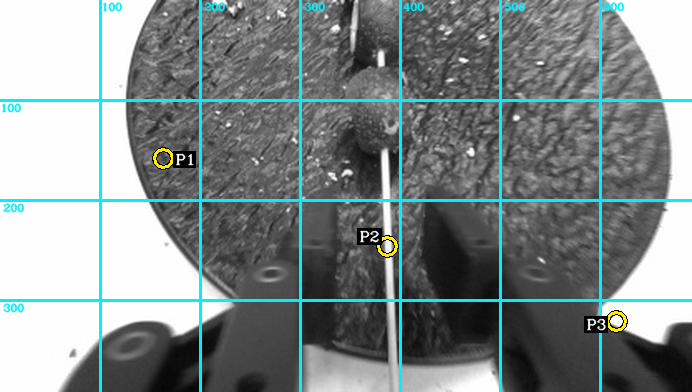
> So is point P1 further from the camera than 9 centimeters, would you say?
Yes
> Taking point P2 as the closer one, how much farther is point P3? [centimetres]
Around 3.6 centimeters
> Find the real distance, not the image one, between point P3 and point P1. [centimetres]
Around 17.6 centimeters
